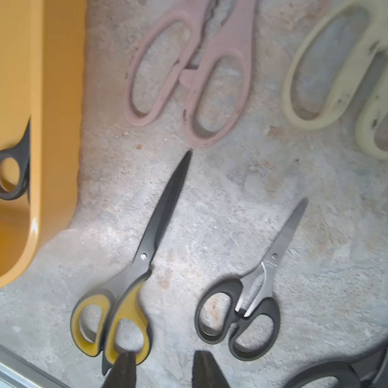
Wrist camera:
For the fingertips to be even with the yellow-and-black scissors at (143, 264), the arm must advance 9.8cm.
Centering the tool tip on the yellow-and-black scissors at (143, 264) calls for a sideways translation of 2.0cm left.
